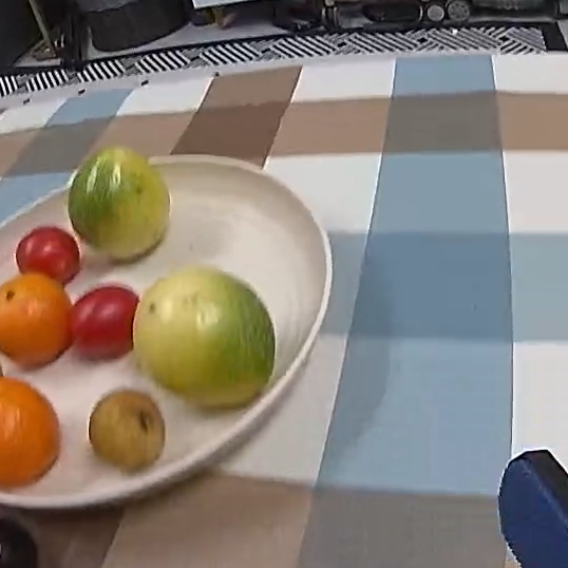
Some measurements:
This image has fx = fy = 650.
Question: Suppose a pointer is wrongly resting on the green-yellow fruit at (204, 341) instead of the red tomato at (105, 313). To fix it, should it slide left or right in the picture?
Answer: left

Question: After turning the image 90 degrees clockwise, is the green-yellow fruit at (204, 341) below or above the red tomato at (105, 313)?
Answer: below

